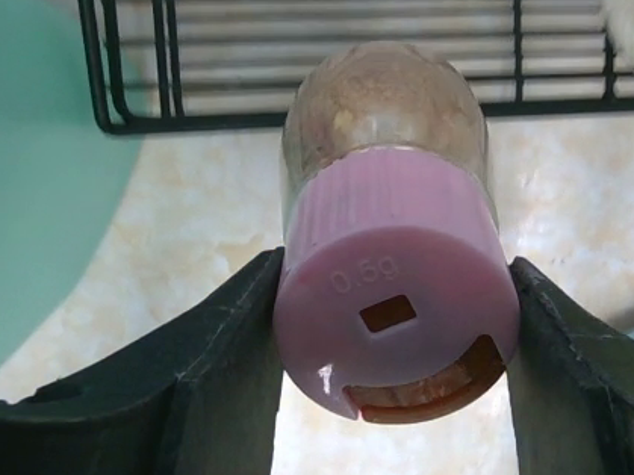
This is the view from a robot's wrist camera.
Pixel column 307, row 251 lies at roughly 11.9 centimetres from the camera.
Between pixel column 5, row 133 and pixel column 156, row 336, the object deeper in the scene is pixel column 5, row 133.
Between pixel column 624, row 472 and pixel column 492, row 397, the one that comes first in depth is pixel column 624, row 472.
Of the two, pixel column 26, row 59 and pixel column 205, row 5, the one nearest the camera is pixel column 26, row 59.
